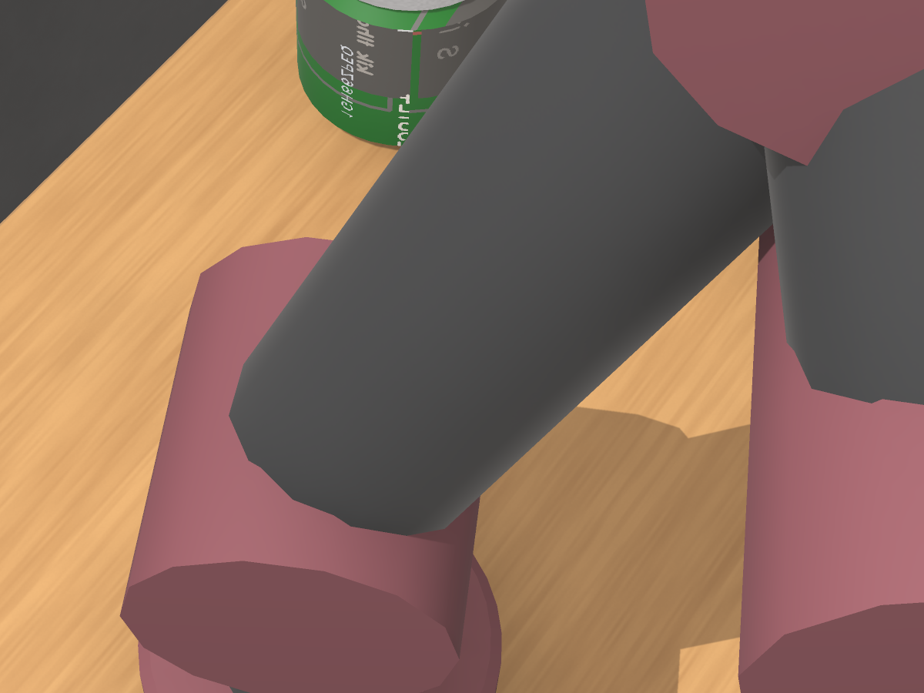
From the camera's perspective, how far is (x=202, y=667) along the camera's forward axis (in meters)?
0.565

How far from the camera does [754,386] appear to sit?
0.388m

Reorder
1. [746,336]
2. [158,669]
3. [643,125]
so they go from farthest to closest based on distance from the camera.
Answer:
1. [746,336]
2. [158,669]
3. [643,125]

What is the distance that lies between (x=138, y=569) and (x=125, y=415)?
226 mm

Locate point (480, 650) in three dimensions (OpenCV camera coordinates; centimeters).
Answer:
(0.6, 10.2, 66.4)

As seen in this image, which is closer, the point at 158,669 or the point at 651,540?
the point at 158,669

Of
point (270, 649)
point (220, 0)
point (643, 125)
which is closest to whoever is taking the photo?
point (643, 125)

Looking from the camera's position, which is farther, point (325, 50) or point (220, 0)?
point (220, 0)

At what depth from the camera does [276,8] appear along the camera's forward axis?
0.852m

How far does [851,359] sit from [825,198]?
0.030m

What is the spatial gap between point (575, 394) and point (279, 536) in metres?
0.095

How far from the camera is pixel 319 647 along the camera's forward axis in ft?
1.782

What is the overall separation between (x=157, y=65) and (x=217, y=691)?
75.2cm

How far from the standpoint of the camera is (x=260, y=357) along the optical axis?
516 millimetres

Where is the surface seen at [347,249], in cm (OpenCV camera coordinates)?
(-2.7, -2.3, 46.1)

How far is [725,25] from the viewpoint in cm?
31.1

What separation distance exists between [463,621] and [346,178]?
304 millimetres

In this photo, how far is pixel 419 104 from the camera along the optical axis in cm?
78.7

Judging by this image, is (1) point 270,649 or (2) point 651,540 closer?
(1) point 270,649

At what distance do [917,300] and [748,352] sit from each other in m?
0.441

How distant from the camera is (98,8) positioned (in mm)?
1223

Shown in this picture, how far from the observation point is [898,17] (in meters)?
0.305

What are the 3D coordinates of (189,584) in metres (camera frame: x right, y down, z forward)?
(-0.072, 0.062, 0.518)
